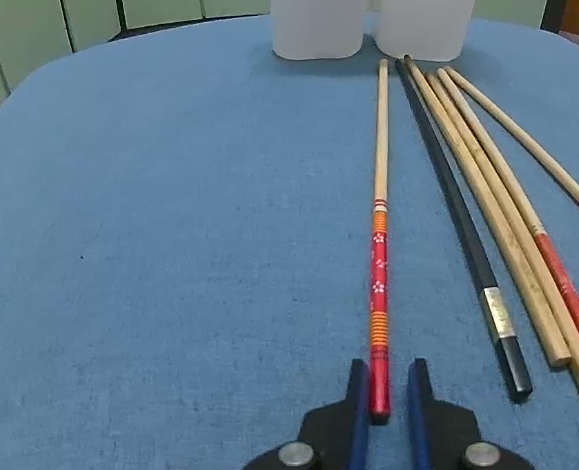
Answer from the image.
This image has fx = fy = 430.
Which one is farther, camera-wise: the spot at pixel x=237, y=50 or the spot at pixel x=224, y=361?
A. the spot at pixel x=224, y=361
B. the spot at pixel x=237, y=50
B
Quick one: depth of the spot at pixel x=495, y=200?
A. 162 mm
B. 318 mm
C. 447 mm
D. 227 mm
A
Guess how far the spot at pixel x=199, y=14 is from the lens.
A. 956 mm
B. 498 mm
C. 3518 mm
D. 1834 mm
D
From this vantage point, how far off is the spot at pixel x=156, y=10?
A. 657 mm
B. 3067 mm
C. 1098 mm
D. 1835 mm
D
